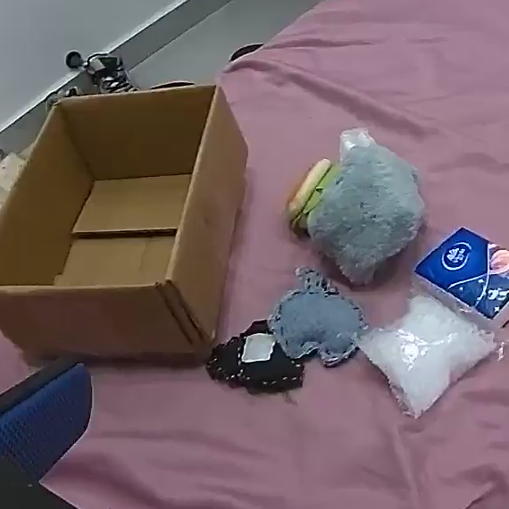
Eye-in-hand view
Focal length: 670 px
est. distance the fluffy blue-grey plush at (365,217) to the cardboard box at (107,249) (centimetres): 22.0
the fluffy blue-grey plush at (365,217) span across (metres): 0.081
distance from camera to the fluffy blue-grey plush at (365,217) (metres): 0.402
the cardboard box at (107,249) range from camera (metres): 0.508
